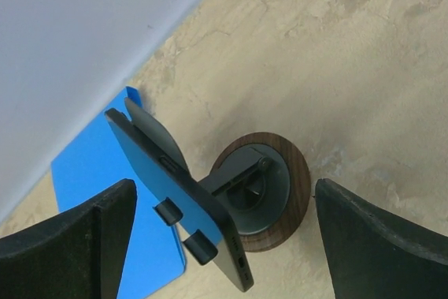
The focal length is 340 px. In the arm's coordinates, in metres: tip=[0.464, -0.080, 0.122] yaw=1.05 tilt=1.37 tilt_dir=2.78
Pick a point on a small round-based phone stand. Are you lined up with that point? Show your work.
Small round-based phone stand: pixel (258, 180)
Spot straight below the gripper: (328, 226)
Gap right in the picture ≈ -0.043 m
Gap up in the picture ≈ 0.037 m
Picture right, in the arm's axes = (cos(yaw), sin(yaw)) = (cos(1.05), sin(1.05)) = (0.498, 0.867)
Picture up, in the arm's axes = (-sin(yaw), cos(yaw)) = (-0.867, 0.498)
Move = gap right × picture right + gap up × picture up = -0.043 × (0.498, 0.867) + 0.037 × (-0.867, 0.498) = (-0.053, -0.019) m
New position = tip + move = (0.464, -0.080) + (-0.053, -0.019) = (0.411, -0.099) m
Distance to move = √((-0.053)² + (-0.019)²) = 0.056 m
Lined up (within 0.02 m)? 0.056 ≥ 0.02, so no
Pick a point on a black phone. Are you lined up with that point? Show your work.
Black phone: pixel (201, 210)
Spot straight below the gripper: (328, 226)
Gap right in the picture ≈ -0.017 m
Gap up in the picture ≈ -0.008 m (measured in the arm's xy plane; from this camera angle, the point appears above the landing spot)
Picture right, in the arm's axes = (cos(yaw), sin(yaw)) = (cos(1.05), sin(1.05)) = (0.498, 0.867)
Picture up, in the arm's axes = (-sin(yaw), cos(yaw)) = (-0.867, 0.498)
Move = gap right × picture right + gap up × picture up = -0.017 × (0.498, 0.867) + (-0.008) × (-0.867, 0.498) = (-0.002, -0.019) m
New position = tip + move = (0.464, -0.080) + (-0.002, -0.019) = (0.462, -0.099) m
Distance to move = √((-0.002)² + (-0.019)²) = 0.019 m
Lined up (within 0.02 m)? 0.019 < 0.02, so yes
